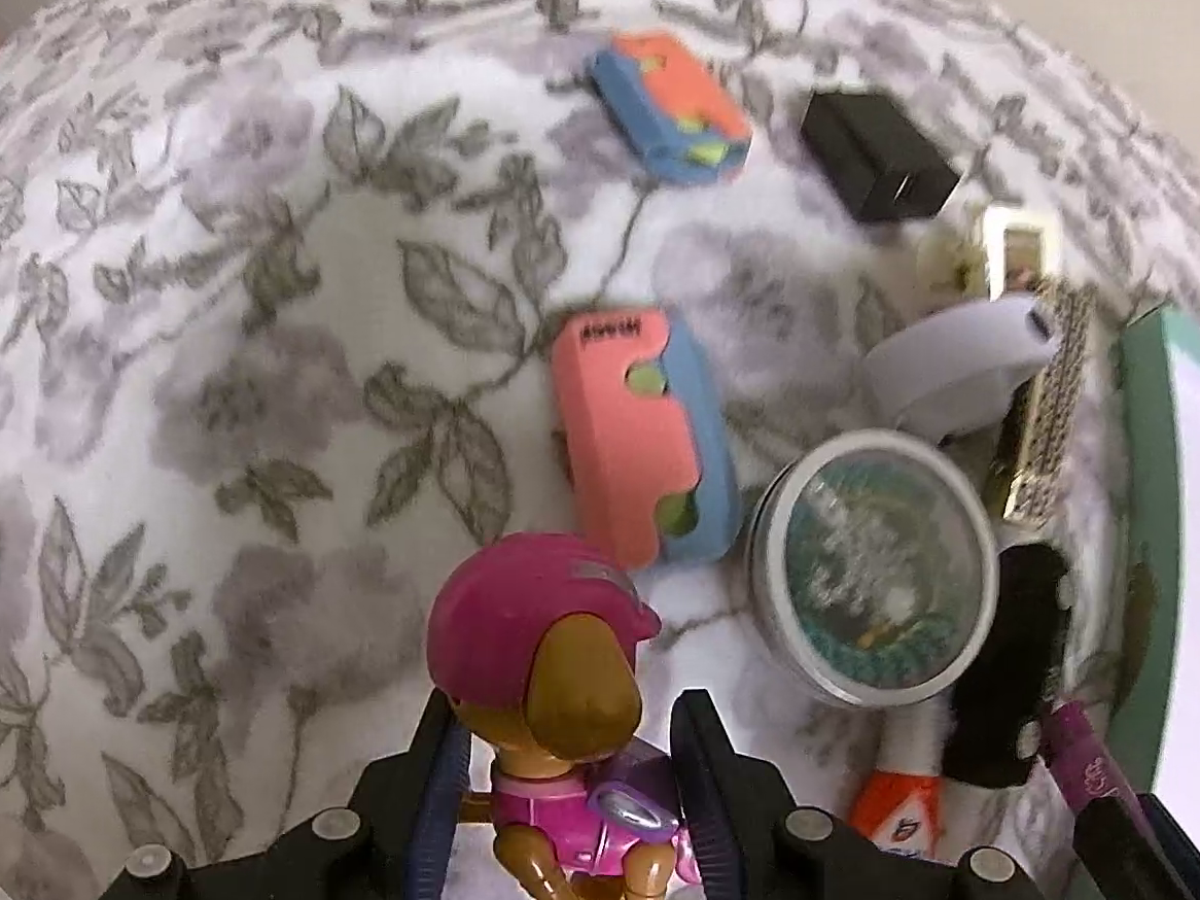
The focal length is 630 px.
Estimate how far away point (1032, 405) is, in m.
0.150
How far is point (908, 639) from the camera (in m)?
0.139
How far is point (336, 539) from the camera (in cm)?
17.1
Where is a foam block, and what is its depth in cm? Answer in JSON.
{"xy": [640, 447], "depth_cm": 15.6}
